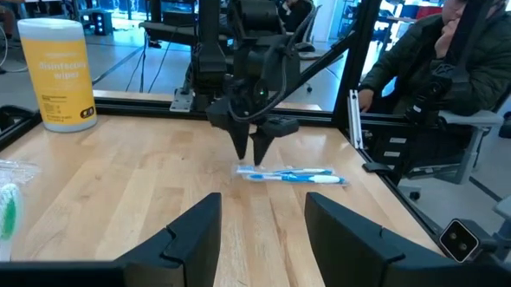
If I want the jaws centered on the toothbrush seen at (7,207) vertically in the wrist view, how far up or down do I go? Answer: Down by 2.0 cm.
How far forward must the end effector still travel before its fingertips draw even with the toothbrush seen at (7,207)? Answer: 2.8 cm.
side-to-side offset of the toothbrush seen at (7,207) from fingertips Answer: Left by 12.8 cm.
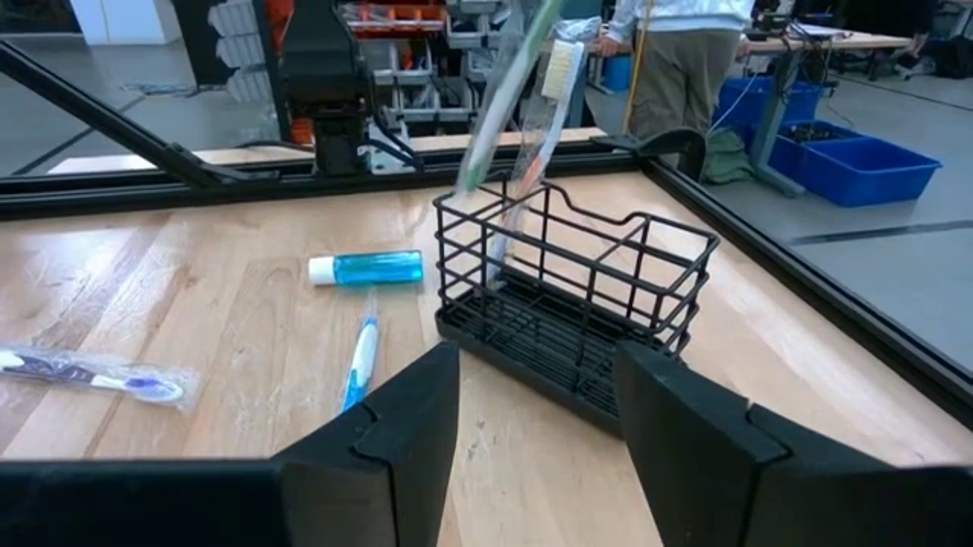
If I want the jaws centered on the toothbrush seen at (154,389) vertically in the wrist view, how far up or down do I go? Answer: Down by 11.0 cm.
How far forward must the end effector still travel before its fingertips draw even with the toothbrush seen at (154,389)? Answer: 15.5 cm.
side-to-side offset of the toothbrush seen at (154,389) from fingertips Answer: Left by 21.2 cm.
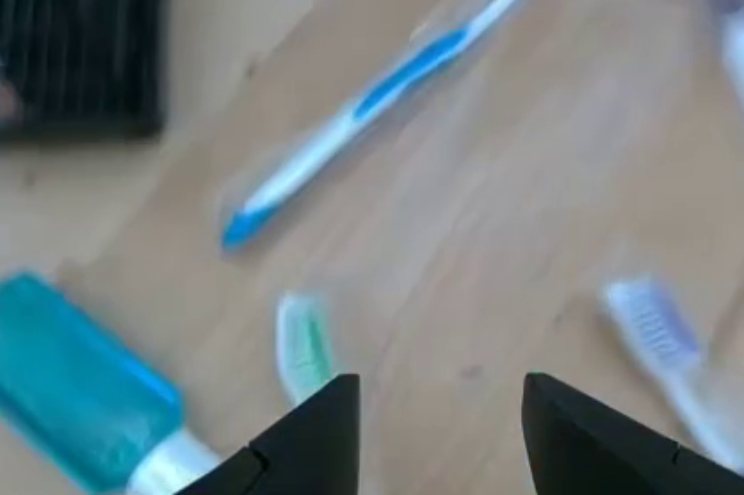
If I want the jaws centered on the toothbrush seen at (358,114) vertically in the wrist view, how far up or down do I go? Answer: Up by 4.5 cm.
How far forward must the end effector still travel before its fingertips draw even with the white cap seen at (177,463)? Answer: 3.4 cm.
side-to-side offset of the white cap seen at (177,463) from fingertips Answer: Left by 6.7 cm.
